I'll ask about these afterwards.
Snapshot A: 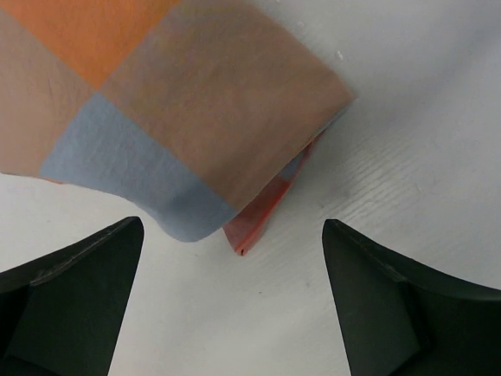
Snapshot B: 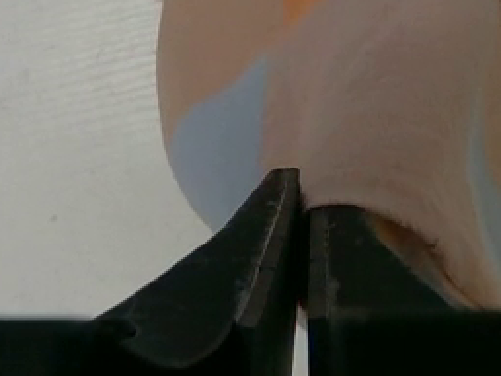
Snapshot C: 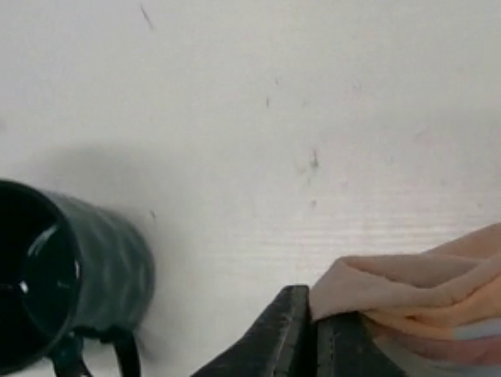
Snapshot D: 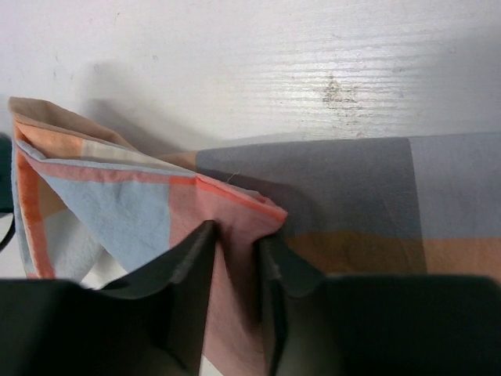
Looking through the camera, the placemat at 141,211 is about 158 mm away.
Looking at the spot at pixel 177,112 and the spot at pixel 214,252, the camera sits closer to the spot at pixel 214,252.
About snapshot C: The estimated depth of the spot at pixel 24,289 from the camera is 388 mm.
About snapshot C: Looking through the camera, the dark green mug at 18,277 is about 387 mm away.
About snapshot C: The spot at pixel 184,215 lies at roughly 377 mm from the camera.
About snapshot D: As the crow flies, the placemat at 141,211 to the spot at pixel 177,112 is 62 mm.
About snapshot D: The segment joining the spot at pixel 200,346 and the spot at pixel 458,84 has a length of 136 mm.
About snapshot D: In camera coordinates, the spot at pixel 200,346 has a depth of 112 mm.
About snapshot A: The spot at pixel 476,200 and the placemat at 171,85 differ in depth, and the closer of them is the placemat at 171,85.
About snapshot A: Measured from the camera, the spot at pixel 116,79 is 155 mm away.
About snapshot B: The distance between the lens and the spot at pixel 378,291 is 87 mm.
